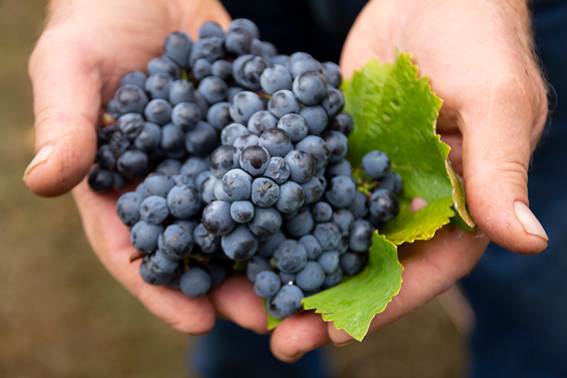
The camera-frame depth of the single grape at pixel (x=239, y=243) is twenty-four centimetres.
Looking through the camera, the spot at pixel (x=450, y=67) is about twenty-seven centimetres away.
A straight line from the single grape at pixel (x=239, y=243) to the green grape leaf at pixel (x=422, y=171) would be eight centimetres long.
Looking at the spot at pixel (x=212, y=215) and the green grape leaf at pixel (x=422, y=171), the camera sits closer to the spot at pixel (x=212, y=215).
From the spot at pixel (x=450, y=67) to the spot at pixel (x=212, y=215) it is twelve centimetres.
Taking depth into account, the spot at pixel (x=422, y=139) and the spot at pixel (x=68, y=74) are fifteen centimetres apart.
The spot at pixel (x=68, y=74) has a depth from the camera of twenty-eight centimetres.
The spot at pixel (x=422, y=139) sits twenty-six centimetres from the camera.
